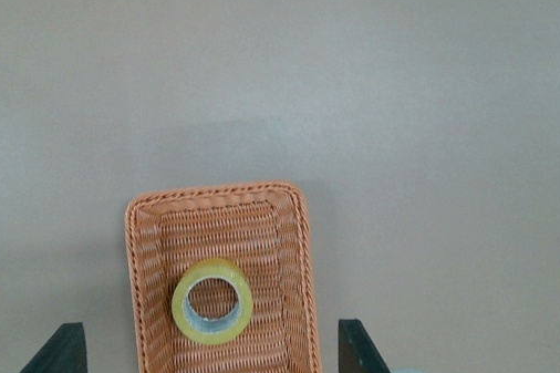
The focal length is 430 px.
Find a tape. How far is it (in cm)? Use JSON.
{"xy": [213, 337], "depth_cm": 59.7}
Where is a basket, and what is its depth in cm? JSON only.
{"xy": [218, 192], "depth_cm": 58.4}
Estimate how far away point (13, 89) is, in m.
0.63
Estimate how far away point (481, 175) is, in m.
0.63
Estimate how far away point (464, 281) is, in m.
0.64
